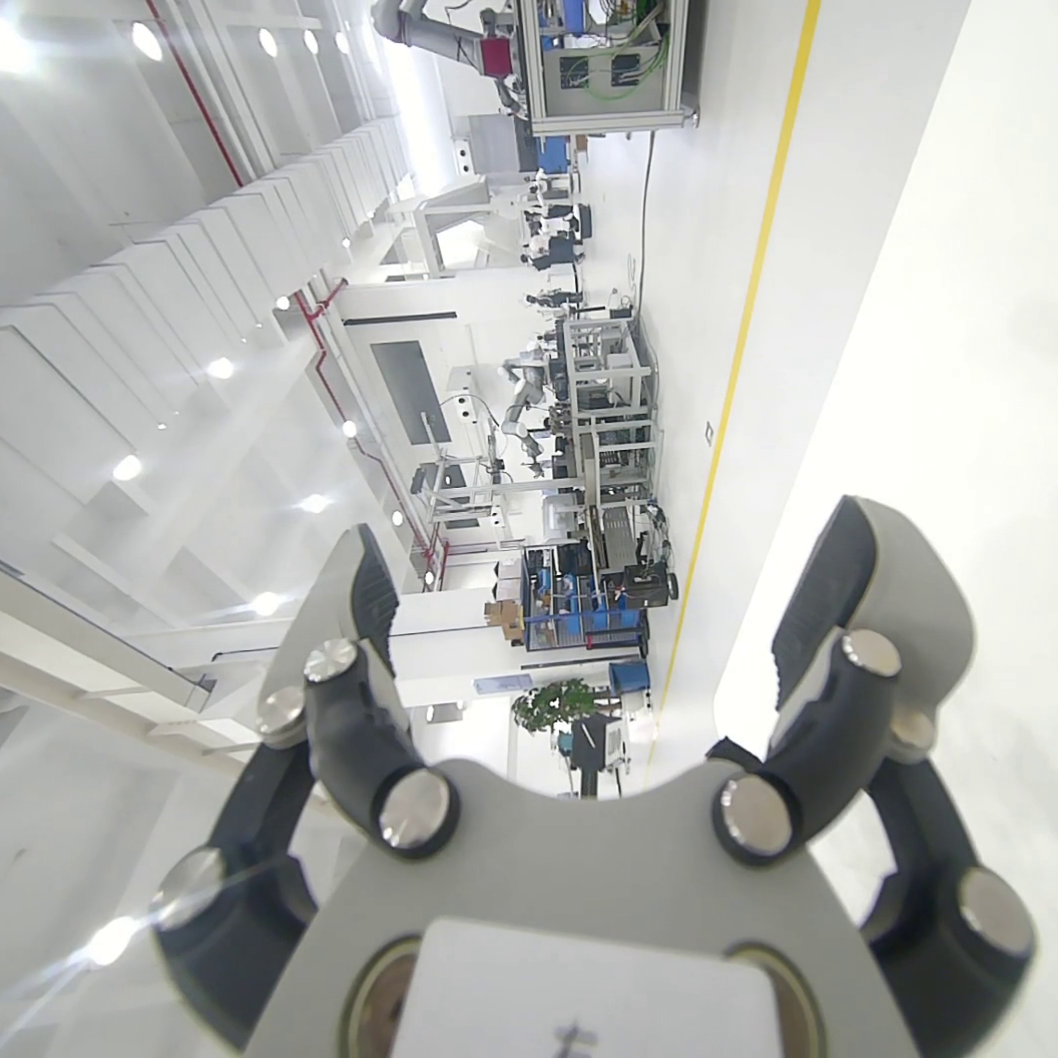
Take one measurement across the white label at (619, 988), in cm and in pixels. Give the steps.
Actual size ≈ 3.6 cm
Endpoints: (410, 988), (771, 988)
Apparent size = 771 - 410 = 361 px
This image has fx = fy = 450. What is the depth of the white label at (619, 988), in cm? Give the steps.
Distance = focal length × actual size / apparent size = 450 × 3.6 / 361 = 4.5 cm
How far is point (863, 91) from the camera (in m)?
1.27
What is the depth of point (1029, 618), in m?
0.22
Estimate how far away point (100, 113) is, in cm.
270.3
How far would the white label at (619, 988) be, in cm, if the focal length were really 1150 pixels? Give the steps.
Distance = focal length × actual size / apparent size = 1150 × 3.6 / 361 = 11.5 cm
